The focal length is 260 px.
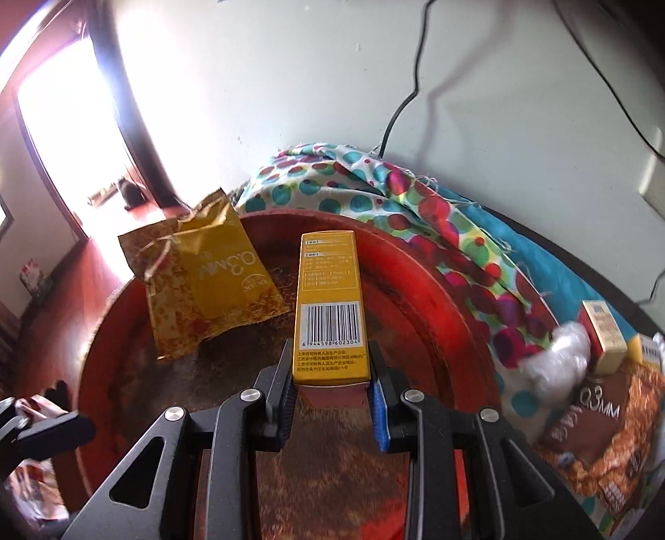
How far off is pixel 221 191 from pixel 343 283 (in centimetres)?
18.4

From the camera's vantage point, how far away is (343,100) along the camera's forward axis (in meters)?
0.297

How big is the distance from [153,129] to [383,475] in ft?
5.337

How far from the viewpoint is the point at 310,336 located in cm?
10.2

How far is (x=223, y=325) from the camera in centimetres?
17.9

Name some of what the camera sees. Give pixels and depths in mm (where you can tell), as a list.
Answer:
- yellow box [328,308]: 110 mm
- dotted cloth [374,187]: 275 mm
- small red-and-white box [605,332]
- tray [437,291]: 159 mm
- brown packet [590,428]

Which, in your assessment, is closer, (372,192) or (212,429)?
(212,429)

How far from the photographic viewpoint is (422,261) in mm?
171

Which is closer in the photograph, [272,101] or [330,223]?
[330,223]

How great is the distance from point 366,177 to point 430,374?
0.219 meters

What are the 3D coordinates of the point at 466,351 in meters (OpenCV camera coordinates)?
(0.081, 0.041, 0.133)

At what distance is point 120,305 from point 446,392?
293mm

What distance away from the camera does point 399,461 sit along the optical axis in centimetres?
12.5

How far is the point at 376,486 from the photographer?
117mm

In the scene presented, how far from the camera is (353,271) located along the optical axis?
0.121 meters

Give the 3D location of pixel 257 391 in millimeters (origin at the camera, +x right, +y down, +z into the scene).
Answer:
(-25, 37, 80)

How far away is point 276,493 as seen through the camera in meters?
0.118
